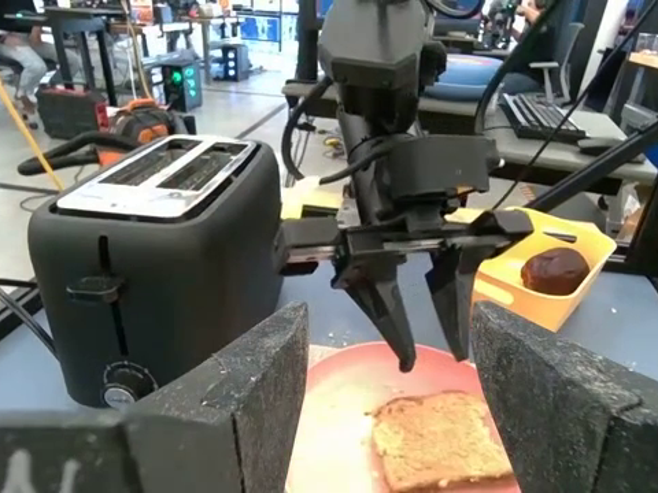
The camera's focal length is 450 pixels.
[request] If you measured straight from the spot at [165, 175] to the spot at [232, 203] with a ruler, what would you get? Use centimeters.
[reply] 6.7
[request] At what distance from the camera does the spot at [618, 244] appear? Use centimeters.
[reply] 63.5
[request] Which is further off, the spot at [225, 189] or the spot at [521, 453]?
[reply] spot at [225, 189]
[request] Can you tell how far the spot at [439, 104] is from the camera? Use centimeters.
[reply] 90.2
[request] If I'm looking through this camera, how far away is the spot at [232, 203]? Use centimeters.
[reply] 34.0
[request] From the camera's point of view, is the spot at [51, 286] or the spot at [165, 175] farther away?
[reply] spot at [165, 175]
